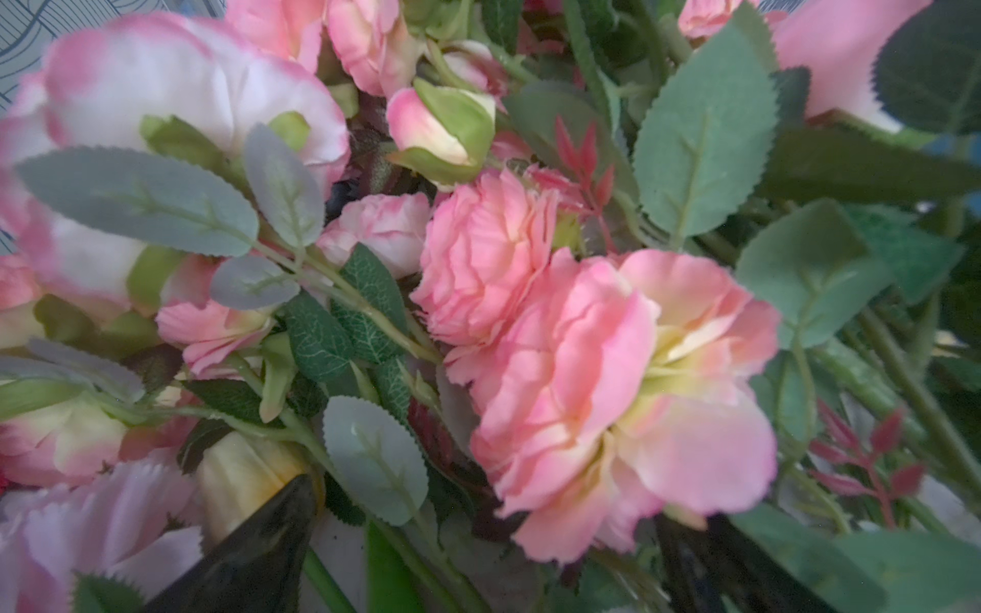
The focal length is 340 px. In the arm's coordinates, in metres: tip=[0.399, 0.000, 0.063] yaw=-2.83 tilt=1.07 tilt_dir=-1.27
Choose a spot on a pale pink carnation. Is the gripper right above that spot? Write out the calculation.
Pale pink carnation: at (492, 226)
Where the gripper would land: (483, 492)
Offset right in the image ≈ 0.002 m
Offset up in the image ≈ 0.053 m
Image right, in the arm's axes = (cos(yaw), sin(yaw)) = (cos(-2.83), sin(-2.83)) = (-0.952, -0.307)
Image up, in the arm's axes = (-sin(yaw), cos(yaw)) = (0.307, -0.952)
Move = offset right × image right + offset up × image up = 0.002 × (-0.952, -0.307) + 0.053 × (0.307, -0.952) = (0.014, -0.051) m
Target = tip + move = (0.399, 0.000) + (0.014, -0.051) = (0.413, -0.051) m
Length of the move = √(0.014² + (-0.051)²) = 0.053 m
Lined up (within 0.02 m)? 0.053 ≥ 0.02, so no
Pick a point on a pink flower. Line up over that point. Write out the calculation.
Pink flower: at (383, 222)
Where the gripper would land: (483, 492)
Offset right in the image ≈ -0.034 m
Offset up in the image ≈ 0.076 m
Image right, in the arm's axes = (cos(yaw), sin(yaw)) = (cos(-2.83), sin(-2.83)) = (-0.952, -0.307)
Image up, in the arm's axes = (-sin(yaw), cos(yaw)) = (0.307, -0.952)
Move = offset right × image right + offset up × image up = -0.034 × (-0.952, -0.307) + 0.076 × (0.307, -0.952) = (0.056, -0.062) m
Target = tip + move = (0.399, 0.000) + (0.056, -0.062) = (0.455, -0.062) m
Length of the move = √(0.056² + (-0.062)²) = 0.084 m
Lined up already (within 0.02 m)? 0.084 ≥ 0.02, so no
